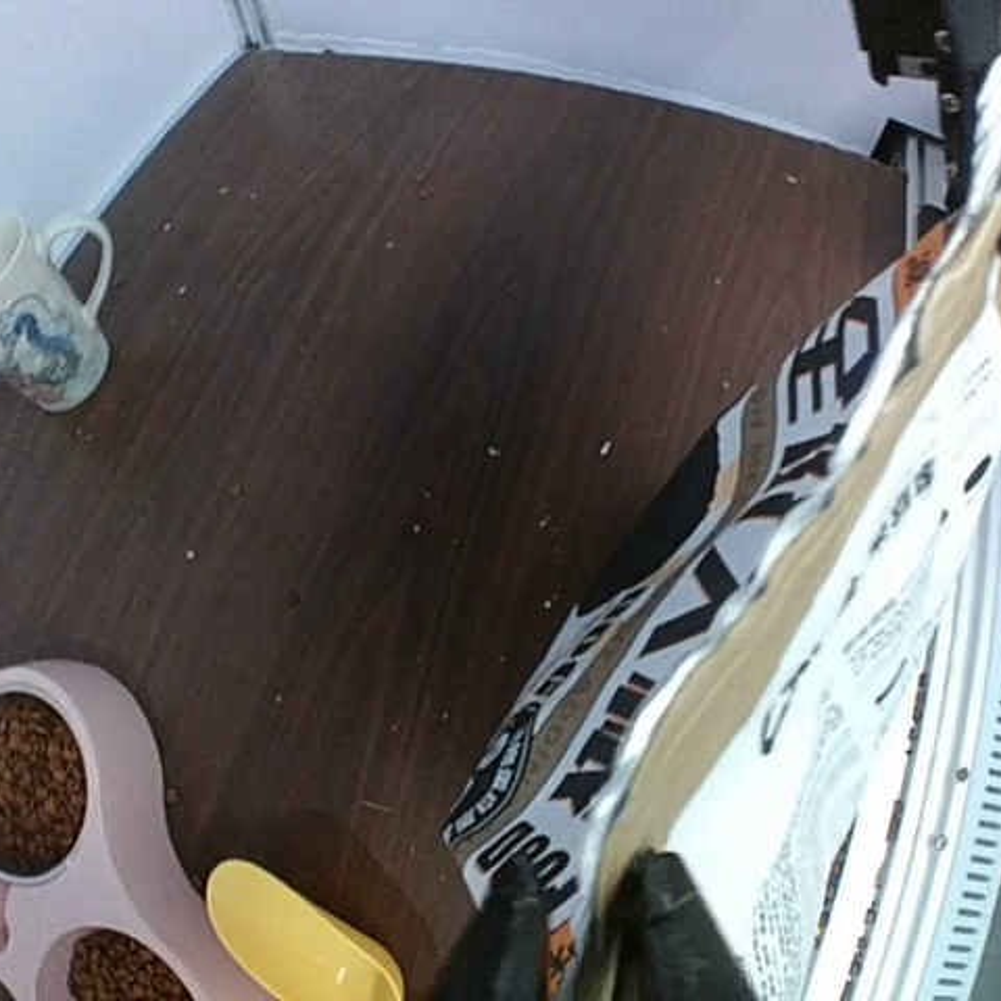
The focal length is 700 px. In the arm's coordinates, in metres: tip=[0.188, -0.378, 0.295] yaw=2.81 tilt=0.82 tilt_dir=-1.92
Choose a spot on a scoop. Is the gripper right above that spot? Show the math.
Scoop: pixel (290, 947)
Going straight down, the gripper lands at: (593, 886)
Offset right in the image ≈ -0.143 m
Offset up in the image ≈ -0.073 m
Image right, in the arm's axes = (cos(yaw), sin(yaw)) = (cos(2.81), sin(2.81)) = (-0.946, 0.326)
Image up, in the arm's axes = (-sin(yaw), cos(yaw)) = (-0.326, -0.946)
Move = offset right × image right + offset up × image up = -0.143 × (-0.946, 0.326) + (-0.073) × (-0.326, -0.946) = (0.159, 0.022) m
New position = tip + move = (0.188, -0.378) + (0.159, 0.022) = (0.347, -0.356) m
Distance to move = √(0.159² + 0.022²) = 0.161 m
Lined up (within 0.02 m)? 0.161 ≥ 0.02, so no
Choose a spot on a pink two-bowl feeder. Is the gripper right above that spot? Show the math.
Pink two-bowl feeder: pixel (119, 881)
Going straight down, the gripper lands at: (593, 886)
Offset right in the image ≈ -0.242 m
Offset up in the image ≈ -0.055 m
Image right, in the arm's axes = (cos(yaw), sin(yaw)) = (cos(2.81), sin(2.81)) = (-0.946, 0.326)
Image up, in the arm's axes = (-sin(yaw), cos(yaw)) = (-0.326, -0.946)
Move = offset right × image right + offset up × image up = -0.242 × (-0.946, 0.326) + (-0.055) × (-0.326, -0.946) = (0.247, -0.027) m
New position = tip + move = (0.188, -0.378) + (0.247, -0.027) = (0.435, -0.405) m
Distance to move = √(0.247² + (-0.027)²) = 0.248 m
Lined up (within 0.02 m)? 0.248 ≥ 0.02, so no
